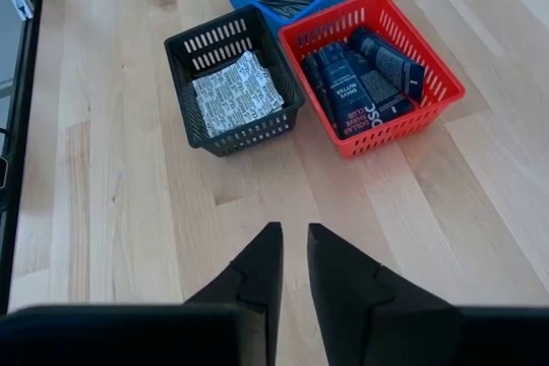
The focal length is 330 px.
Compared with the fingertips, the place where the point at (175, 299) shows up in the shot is lower.
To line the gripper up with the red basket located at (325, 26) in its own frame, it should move 5.0 cm right and 8.7 cm up.
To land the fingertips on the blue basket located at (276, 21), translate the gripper 0.1 cm left, 9.3 cm up and 28.6 cm forward.
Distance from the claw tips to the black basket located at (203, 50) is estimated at 33.5 cm.
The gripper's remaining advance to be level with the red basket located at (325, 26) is 28.0 cm.
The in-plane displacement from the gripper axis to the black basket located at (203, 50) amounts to 8.5 cm left and 6.6 cm up.
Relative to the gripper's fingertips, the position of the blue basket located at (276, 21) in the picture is higher.
